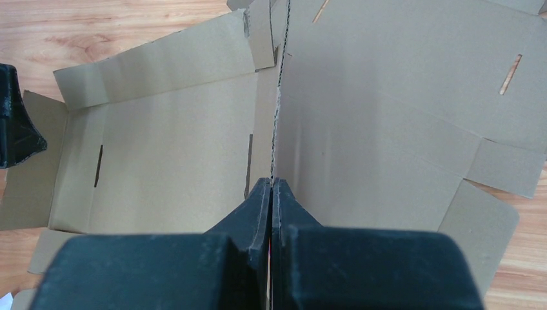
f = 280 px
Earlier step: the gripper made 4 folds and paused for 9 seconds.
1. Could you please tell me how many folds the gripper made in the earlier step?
4 folds
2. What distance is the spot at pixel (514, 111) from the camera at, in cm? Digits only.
32.6
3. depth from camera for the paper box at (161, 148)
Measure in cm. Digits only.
31.1
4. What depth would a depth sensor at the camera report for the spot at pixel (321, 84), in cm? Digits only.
37.2
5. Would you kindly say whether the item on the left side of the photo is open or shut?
It is open, with its flaps spread outward.
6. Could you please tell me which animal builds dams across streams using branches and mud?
The beaver
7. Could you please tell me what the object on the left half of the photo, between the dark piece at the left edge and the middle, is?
It is a cardboard box.
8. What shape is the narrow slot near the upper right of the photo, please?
It is a long, thin slit with straight sides.
